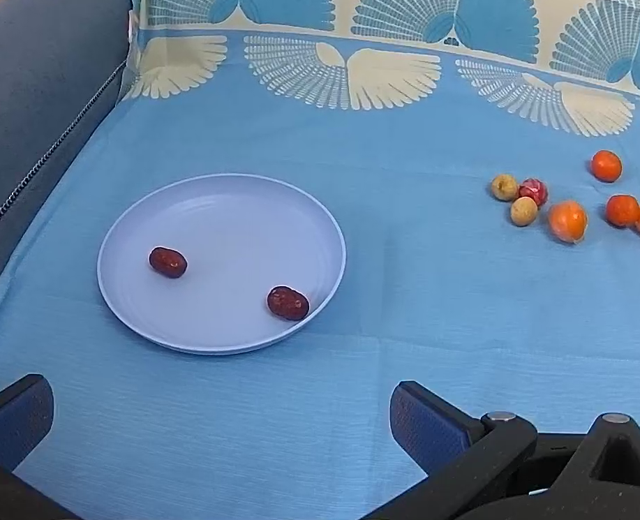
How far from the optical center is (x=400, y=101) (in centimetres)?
62.9

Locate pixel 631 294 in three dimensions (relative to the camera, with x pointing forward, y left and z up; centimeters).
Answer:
(41.9, -29.0, -3.1)

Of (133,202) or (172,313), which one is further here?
(133,202)

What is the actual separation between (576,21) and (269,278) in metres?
0.61

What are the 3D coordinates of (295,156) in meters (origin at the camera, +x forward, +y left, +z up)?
(0.548, 0.025, 0.109)

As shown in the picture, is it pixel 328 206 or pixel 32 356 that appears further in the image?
pixel 328 206

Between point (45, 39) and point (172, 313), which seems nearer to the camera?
point (172, 313)

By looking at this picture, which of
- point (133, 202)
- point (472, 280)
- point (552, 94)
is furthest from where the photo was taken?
point (552, 94)

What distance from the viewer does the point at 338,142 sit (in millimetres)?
566

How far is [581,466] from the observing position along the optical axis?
2.91 inches

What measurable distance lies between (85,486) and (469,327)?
11.79 inches

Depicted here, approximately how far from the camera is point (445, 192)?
20.12 inches

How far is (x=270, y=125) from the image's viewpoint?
587mm

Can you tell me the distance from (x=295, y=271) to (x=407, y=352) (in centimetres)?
11.2

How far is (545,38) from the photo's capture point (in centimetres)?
66.9

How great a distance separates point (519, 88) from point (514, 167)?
19.2 centimetres

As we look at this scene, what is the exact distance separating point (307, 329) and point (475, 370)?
0.426 ft

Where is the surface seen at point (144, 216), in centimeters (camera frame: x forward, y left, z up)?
(44.7, 15.5, 4.0)

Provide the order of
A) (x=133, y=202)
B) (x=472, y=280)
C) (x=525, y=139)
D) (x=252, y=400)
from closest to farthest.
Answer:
(x=252, y=400) → (x=472, y=280) → (x=133, y=202) → (x=525, y=139)

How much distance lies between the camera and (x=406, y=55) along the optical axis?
69.1 cm

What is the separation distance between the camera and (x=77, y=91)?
1.757 feet

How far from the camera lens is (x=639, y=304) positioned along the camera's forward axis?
411 millimetres

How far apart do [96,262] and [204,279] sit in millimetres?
99
